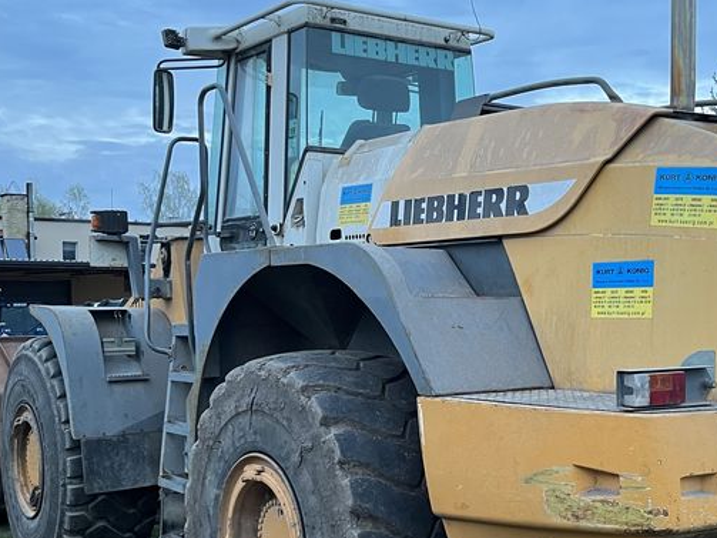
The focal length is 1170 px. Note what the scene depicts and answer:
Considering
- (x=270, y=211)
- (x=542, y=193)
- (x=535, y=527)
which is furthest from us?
(x=270, y=211)

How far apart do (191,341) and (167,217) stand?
102cm

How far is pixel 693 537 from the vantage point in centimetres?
315

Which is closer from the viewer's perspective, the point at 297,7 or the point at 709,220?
the point at 709,220

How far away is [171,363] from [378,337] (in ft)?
5.41

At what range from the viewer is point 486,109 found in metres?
4.67

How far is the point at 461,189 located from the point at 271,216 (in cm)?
134

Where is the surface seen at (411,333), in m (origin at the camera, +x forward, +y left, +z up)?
(3.74, -0.17, -0.21)

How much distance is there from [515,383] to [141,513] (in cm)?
331

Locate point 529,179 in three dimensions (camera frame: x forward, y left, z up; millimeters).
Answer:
(3978, -581, 304)

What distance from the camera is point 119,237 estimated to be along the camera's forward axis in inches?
250

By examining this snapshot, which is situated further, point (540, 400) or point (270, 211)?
point (270, 211)

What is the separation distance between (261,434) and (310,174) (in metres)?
1.42

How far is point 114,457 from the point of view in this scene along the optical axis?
6.06 meters

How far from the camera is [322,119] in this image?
211 inches

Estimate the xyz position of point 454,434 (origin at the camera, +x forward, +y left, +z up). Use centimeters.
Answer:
(350, -29, -50)

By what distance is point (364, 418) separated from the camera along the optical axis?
12.7ft

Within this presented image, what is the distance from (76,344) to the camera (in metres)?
6.24

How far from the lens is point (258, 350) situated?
509cm

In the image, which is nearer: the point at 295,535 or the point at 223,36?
the point at 295,535

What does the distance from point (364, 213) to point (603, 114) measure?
122cm

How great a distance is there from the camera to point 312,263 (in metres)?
4.21

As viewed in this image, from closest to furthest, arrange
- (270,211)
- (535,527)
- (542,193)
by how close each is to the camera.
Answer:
(535,527) < (542,193) < (270,211)
